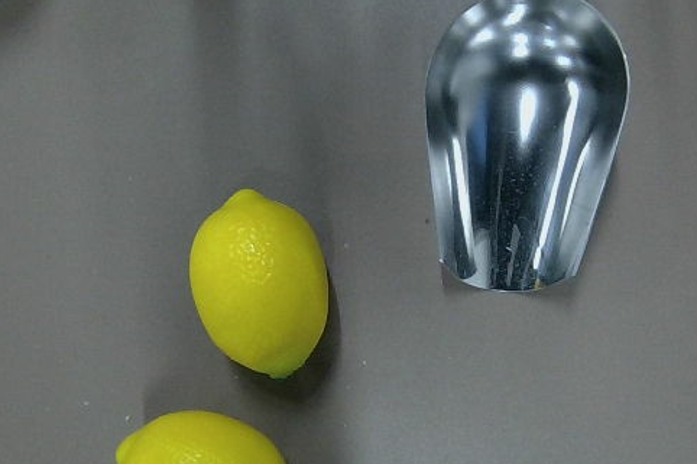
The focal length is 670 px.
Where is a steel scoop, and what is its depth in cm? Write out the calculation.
Pixel: (527, 149)
Edge pixels: (425, 104), (626, 104)
Apparent span = 626 - 425 = 201 px
Physical span ≈ 9.6 cm
Depth = focal length · physical span / apparent span = 670 · 9.6 / 201 = 32.0 cm
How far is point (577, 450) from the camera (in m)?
0.36
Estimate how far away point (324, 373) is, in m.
0.36
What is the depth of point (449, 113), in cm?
33.0
